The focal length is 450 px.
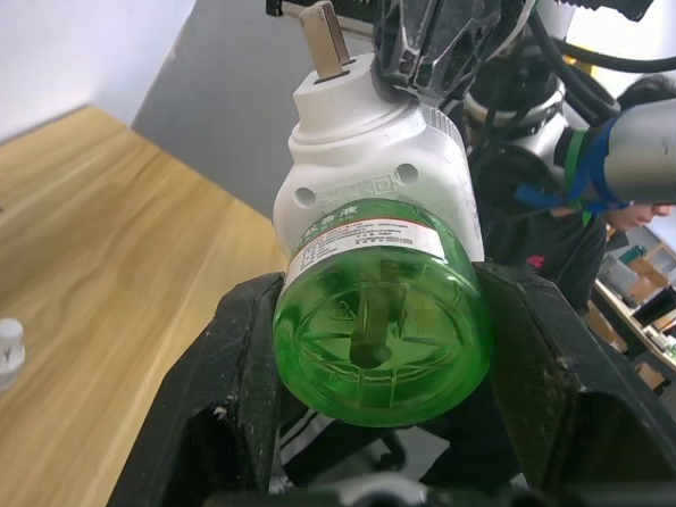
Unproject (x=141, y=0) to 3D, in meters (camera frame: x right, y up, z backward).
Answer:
(-0.202, 0.260, -0.461)

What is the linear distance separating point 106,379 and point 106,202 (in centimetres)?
18.7

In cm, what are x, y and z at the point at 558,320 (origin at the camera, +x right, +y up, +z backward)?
(3.4, -1.0, -6.9)

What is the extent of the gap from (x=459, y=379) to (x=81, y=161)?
45.5 centimetres

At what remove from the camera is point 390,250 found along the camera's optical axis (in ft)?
0.266

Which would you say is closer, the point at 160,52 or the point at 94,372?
the point at 94,372

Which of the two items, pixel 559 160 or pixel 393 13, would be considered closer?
pixel 393 13

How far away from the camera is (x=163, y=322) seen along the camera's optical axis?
363mm

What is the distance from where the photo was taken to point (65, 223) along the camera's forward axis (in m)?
0.369

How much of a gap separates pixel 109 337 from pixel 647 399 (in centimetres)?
33.6

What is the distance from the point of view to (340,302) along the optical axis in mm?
85

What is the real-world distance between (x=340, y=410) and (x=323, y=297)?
2.8 cm

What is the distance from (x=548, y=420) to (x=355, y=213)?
2.09 inches

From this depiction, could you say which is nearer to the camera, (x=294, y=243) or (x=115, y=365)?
(x=294, y=243)

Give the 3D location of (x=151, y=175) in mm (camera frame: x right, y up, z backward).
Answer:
(-207, 86, -499)

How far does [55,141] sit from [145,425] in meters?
0.464

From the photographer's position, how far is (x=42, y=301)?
12.10 inches

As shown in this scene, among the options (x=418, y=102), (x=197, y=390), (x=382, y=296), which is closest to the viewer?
(x=197, y=390)

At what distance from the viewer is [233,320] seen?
7.8cm

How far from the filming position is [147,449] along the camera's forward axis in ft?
0.191

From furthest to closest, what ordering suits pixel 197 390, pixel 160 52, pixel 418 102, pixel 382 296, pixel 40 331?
pixel 160 52 → pixel 40 331 → pixel 418 102 → pixel 382 296 → pixel 197 390

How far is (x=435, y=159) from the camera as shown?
10.2cm

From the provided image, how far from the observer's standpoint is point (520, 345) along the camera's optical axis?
0.074m
